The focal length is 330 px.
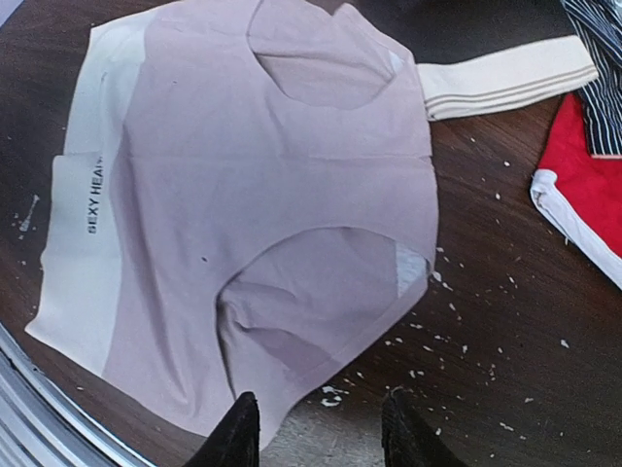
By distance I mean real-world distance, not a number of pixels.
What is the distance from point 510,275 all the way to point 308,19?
229 millimetres

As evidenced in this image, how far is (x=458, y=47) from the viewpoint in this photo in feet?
0.602

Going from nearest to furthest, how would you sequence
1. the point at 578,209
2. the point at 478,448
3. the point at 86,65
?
1. the point at 478,448
2. the point at 578,209
3. the point at 86,65

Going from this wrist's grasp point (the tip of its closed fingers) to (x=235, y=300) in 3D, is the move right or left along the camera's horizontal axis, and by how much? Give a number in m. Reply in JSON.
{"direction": "left", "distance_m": 0.045}

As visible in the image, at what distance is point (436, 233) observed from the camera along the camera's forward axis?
0.180 m

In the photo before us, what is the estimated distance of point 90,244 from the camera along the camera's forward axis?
0.604ft

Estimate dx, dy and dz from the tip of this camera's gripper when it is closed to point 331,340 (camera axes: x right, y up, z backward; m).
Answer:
(0.007, -0.003, -0.077)

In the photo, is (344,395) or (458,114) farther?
(458,114)

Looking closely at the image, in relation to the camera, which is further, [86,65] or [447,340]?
[86,65]

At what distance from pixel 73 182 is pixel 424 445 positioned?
0.837 ft

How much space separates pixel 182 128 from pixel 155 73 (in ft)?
0.203

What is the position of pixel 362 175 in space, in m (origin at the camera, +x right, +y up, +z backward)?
(0.027, 0.032, -0.186)

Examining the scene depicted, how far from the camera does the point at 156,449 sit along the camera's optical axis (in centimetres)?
15.5

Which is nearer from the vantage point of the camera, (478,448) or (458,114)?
(478,448)

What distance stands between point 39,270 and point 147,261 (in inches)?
3.97

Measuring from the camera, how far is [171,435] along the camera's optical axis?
0.517ft

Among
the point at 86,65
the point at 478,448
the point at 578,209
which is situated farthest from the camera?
the point at 86,65

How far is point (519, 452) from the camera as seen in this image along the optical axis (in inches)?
5.83

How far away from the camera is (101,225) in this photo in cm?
18.6

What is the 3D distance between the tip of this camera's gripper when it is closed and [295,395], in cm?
7.9

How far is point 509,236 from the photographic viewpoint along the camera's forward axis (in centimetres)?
17.9

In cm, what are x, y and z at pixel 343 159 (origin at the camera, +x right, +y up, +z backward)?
(1.6, 4.2, -19.0)

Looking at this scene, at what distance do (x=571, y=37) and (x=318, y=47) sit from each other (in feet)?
0.620

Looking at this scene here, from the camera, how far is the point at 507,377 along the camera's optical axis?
0.160 metres

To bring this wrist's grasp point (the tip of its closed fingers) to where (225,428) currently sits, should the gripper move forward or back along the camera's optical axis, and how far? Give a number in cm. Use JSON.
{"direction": "back", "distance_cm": 2.2}

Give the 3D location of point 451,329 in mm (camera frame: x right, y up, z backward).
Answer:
(76, -55, -168)

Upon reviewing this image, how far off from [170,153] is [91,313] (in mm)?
117
